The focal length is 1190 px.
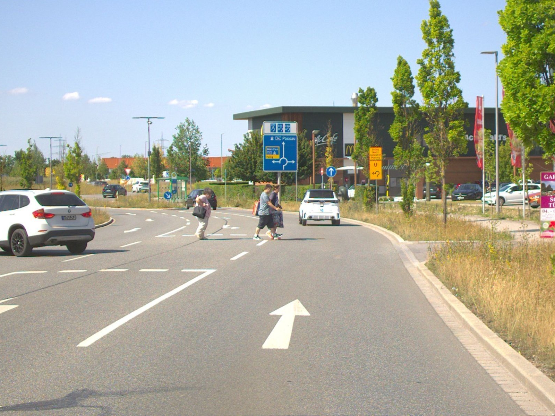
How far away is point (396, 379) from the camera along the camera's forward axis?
937 cm

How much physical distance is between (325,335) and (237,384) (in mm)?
3190

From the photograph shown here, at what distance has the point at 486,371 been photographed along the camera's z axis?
9.83 meters

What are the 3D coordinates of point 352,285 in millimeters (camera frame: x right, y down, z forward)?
(1156, 1190, 18291)

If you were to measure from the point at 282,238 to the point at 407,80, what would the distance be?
15035 millimetres

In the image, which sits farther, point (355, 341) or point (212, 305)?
point (212, 305)

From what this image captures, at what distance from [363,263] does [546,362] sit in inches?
547

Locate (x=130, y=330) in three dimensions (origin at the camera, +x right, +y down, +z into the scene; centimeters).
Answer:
(-155, 129, 1261)

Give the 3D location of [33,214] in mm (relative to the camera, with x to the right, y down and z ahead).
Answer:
(-5639, 145, 27490)

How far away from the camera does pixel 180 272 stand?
2115cm

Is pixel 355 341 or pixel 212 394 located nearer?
pixel 212 394

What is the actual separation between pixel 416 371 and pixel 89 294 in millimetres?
7920

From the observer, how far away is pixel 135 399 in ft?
27.9

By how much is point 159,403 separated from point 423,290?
9834 millimetres

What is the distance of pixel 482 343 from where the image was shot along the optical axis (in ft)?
38.0

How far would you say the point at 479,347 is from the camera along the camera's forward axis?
11321 mm

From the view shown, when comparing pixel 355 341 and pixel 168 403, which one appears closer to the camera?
pixel 168 403

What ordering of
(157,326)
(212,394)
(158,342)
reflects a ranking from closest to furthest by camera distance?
(212,394) → (158,342) → (157,326)

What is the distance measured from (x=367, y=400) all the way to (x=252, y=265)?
14689mm

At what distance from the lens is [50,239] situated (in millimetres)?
27028

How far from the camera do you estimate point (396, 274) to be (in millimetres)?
20784

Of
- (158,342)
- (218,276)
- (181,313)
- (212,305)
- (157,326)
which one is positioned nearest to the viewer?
(158,342)

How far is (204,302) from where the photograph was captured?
1569 cm
